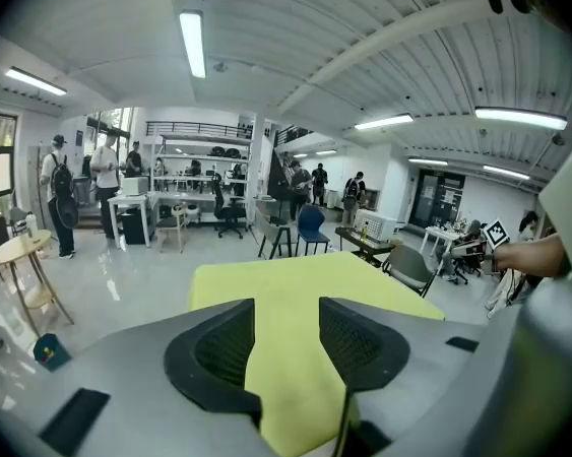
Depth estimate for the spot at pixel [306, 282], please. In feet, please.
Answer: 2.3 feet
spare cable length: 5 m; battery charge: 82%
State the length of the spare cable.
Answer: 5 m
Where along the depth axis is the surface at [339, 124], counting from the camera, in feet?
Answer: 15.6 feet
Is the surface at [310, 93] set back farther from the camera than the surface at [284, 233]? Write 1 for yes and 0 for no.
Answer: 1
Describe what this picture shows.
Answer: A wide-angle view from a gripper over a yellow-green tabletop in a bright room with people standing around, chairs, shelves and desks.
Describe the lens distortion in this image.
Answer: strong fisheye distortion
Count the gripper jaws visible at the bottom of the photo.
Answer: two
